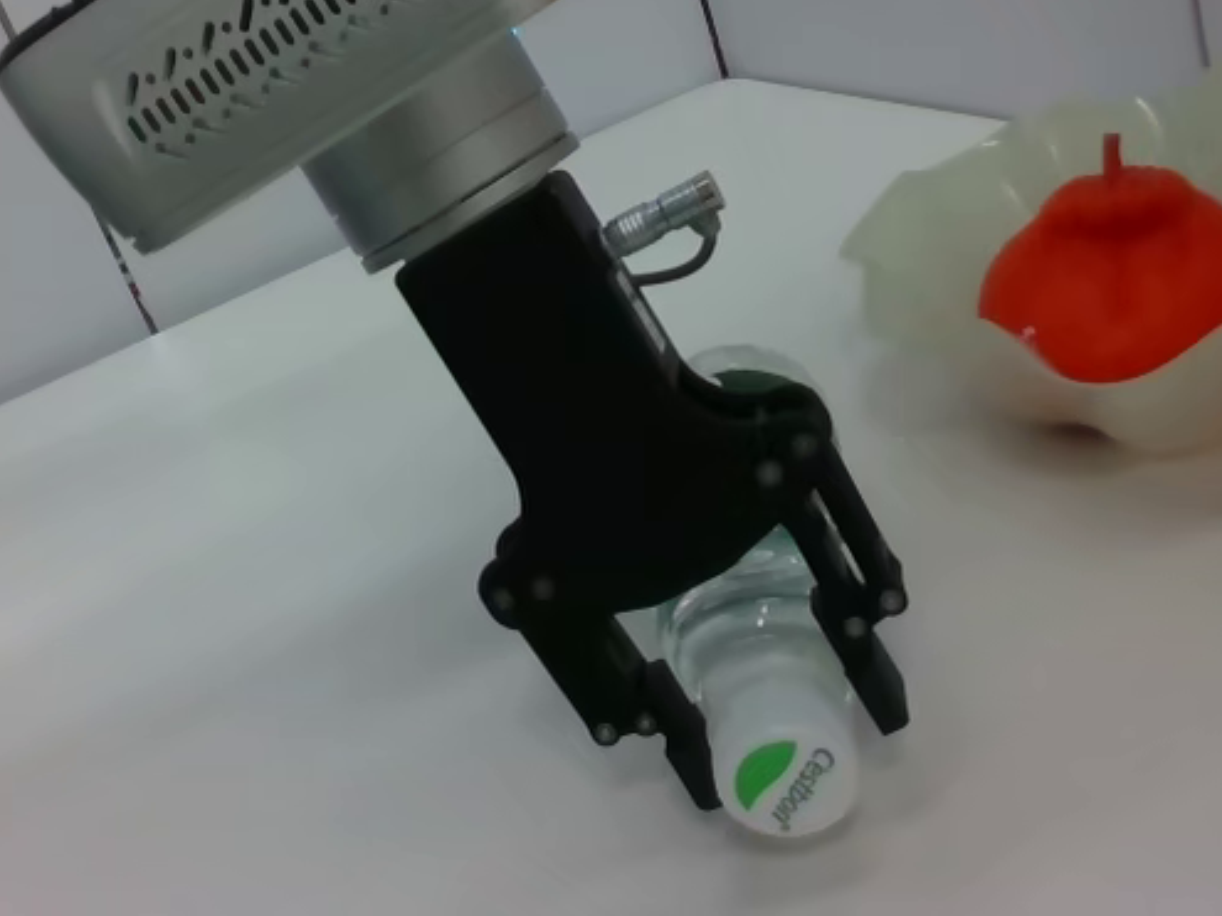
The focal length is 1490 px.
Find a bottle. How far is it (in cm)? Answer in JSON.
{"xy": [746, 650], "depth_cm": 36.1}
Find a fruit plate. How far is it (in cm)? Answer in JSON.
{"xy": [926, 238], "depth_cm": 54.9}
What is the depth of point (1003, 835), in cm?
34.6
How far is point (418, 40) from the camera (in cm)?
27.6
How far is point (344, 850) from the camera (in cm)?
42.0
